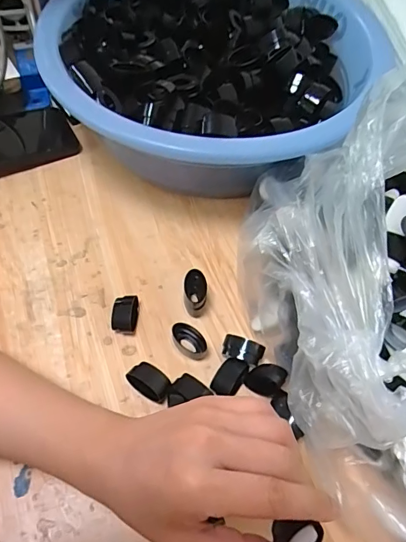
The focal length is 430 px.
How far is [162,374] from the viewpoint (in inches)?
13.47

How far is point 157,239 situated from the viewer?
43.8cm

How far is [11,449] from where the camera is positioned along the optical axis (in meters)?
0.260

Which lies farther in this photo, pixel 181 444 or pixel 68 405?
pixel 68 405

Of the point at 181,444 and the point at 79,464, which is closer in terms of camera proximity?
the point at 181,444

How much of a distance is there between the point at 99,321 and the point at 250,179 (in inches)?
7.81

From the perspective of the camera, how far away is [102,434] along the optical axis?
250mm

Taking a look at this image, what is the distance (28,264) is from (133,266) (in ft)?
0.326

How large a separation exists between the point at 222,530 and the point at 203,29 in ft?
1.665

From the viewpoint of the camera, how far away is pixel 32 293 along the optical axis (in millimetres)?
388

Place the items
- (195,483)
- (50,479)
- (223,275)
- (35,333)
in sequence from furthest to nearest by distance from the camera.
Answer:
(223,275), (35,333), (50,479), (195,483)

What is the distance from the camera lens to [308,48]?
508mm

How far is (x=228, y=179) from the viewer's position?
1.398 ft

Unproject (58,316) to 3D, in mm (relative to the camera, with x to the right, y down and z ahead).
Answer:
(-129, 41, 377)

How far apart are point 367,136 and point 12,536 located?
37.3cm

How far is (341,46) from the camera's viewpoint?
0.523 meters

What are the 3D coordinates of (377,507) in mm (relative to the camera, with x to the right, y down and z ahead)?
(116, 158, 288)

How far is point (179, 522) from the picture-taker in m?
0.207

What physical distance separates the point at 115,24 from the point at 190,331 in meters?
0.350

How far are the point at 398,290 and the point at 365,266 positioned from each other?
81 mm

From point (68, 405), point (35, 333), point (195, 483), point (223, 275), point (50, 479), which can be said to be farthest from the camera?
point (223, 275)

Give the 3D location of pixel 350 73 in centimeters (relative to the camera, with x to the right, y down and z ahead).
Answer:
(15.8, -21.2, 48.2)

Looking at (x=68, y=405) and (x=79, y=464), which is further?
(x=68, y=405)
